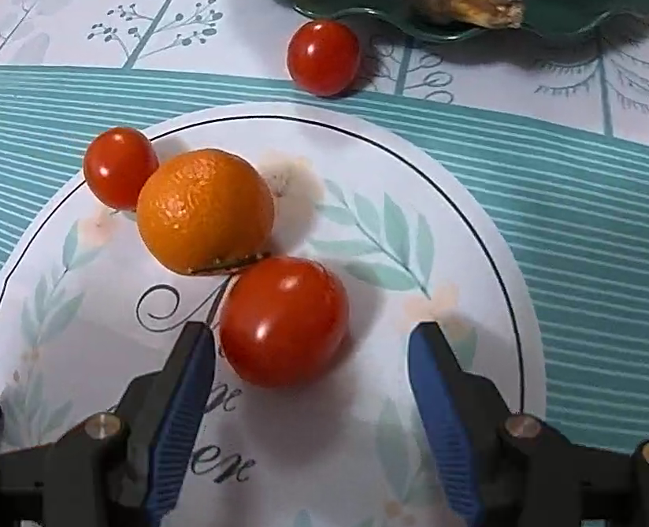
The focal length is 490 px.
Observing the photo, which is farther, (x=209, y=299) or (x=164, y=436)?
(x=209, y=299)

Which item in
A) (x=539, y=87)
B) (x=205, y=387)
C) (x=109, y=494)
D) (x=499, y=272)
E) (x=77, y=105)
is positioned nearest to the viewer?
(x=109, y=494)

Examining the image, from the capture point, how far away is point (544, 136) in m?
0.15

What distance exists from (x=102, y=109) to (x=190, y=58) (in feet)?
0.15

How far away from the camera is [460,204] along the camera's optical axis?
14.9cm

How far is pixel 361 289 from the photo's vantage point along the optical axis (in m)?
0.14

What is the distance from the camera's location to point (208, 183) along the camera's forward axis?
124 mm

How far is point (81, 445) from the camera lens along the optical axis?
0.07 meters

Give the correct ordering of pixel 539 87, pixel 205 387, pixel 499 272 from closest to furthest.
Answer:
1. pixel 205 387
2. pixel 499 272
3. pixel 539 87

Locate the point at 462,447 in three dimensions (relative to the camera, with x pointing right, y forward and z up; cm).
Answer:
(2.5, 8.1, -3.4)

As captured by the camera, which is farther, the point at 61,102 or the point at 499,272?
the point at 61,102

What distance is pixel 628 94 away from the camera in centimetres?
15.1

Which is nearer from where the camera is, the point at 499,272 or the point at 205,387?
the point at 205,387

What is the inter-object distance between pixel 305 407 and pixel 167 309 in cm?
5.6

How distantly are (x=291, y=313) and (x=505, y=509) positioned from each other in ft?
0.23

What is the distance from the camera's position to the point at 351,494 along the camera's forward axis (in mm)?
124

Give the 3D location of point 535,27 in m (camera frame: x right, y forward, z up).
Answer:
(0.073, 0.139, 0.078)

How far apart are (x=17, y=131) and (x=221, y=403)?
17.3 centimetres

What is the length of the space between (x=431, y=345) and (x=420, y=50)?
4.77 inches

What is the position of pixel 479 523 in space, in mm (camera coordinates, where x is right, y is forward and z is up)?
(26, 69, -44)

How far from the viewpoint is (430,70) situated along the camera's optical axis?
6.67 inches

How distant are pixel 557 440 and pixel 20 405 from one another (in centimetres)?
17.1

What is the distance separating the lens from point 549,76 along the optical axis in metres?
0.16
